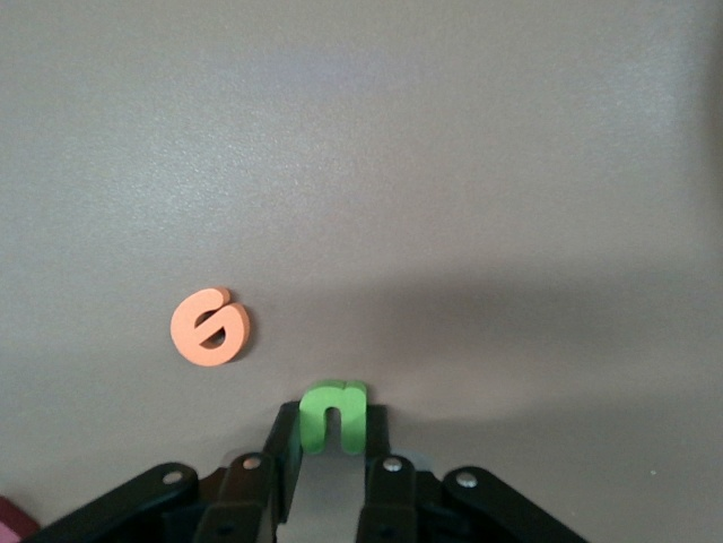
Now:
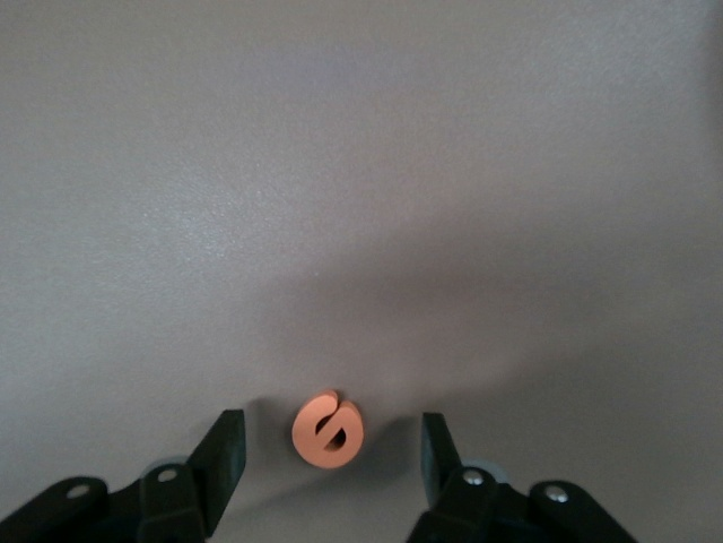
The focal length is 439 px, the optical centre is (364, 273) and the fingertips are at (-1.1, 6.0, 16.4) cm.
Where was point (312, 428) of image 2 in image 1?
[192, 320]
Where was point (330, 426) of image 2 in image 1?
[211, 322]
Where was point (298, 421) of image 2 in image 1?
[179, 310]
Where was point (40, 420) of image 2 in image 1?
out of view
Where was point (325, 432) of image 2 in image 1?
[205, 327]
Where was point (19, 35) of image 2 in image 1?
out of view
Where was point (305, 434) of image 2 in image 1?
[184, 325]
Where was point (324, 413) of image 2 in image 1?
[208, 307]
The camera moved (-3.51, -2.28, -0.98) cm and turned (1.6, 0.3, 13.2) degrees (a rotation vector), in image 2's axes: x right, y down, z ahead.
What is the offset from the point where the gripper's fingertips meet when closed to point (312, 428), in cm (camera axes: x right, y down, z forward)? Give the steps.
Same point in image 1: (192, 320)
Lens distortion: small
Without the rotation = (192, 320) rotated by (-1.6, -0.3, -13.2) degrees = (205, 371)
Disparity in x = 205 - 312 = -107 px
Pixels from centre = 205 - 364 = -159 px
Depth = (focal length × move right - pixels from centre × move ahead) / disparity = (439 × (-3.51) - (-159) × (-0.98)) / (-107) = (-1540.89 - 155.82) / (-107) = -1696.71 / (-107) = 15.9 cm
Right of the camera = (x - centre x) × depth / focal length = (312 - 364) × 15.9 / 439 = -1.9 cm
Down from the camera = (y - centre y) × depth / focal length = (428 - 273) × 15.9 / 439 = 5.6 cm
Offset = (right, down, depth) - fingertips = (-1.9, 5.6, 15.9) - (-1.1, 6.0, 16.4) = (-0.8, -0.4, -0.5) cm
Would the fingertips close on that exact spot? yes
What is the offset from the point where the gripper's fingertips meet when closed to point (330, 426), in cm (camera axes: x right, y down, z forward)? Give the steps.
Same point in image 1: (211, 322)
Lens distortion: small
Without the rotation = (211, 322) rotated by (-1.6, -0.3, -13.2) degrees = (224, 369)
Disparity in x = 224 - 330 = -106 px
Pixels from centre = 224 - 364 = -140 px
Depth = (focal length × move right - pixels from centre × move ahead) / disparity = (439 × (-3.51) - (-140) × (-0.98)) / (-106) = (-1540.89 - 137.2) / (-106) = -1678.09 / (-106) = 15.8 cm
Right of the camera = (x - centre x) × depth / focal length = (330 - 364) × 15.8 / 439 = -1.2 cm
Down from the camera = (y - centre y) × depth / focal length = (426 - 273) × 15.8 / 439 = 5.5 cm
Offset = (right, down, depth) - fingertips = (-1.2, 5.5, 15.8) - (-1.1, 6.0, 16.4) = (-0.1, -0.5, -0.6) cm
Would the fingertips close on that exact spot? yes
